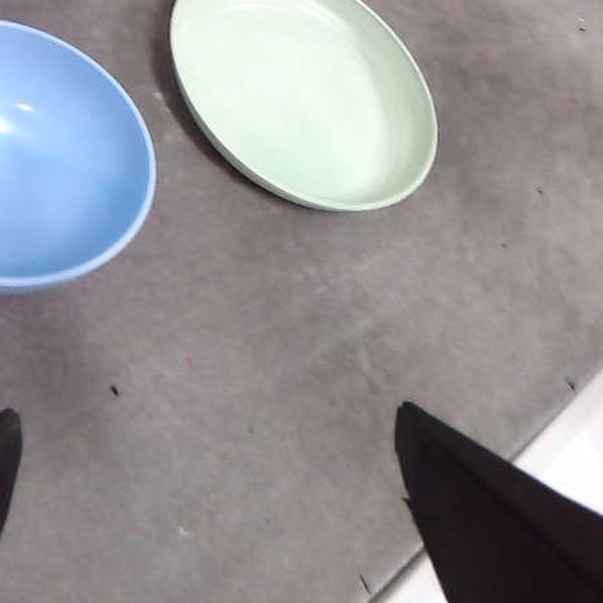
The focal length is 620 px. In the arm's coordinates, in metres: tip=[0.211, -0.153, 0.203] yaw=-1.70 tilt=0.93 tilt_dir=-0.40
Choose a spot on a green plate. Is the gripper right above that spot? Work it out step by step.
Green plate: pixel (300, 84)
Going straight down, the gripper lands at: (72, 538)
Offset right in the picture ≈ 0.124 m
Offset up in the picture ≈ 0.301 m
Picture right, in the arm's axes = (cos(yaw), sin(yaw)) = (cos(-1.70), sin(-1.70)) = (-0.129, -0.992)
Picture up, in the arm's axes = (-sin(yaw), cos(yaw)) = (0.992, -0.129)
Move = offset right × picture right + offset up × picture up = 0.124 × (-0.129, -0.992) + 0.301 × (0.992, -0.129) = (0.283, -0.162) m
New position = tip + move = (0.211, -0.153) + (0.283, -0.162) = (0.494, -0.315) m
Distance to move = √(0.283² + (-0.162)²) = 0.326 m
Lined up (within 0.02 m)? 0.326 ≥ 0.02, so no
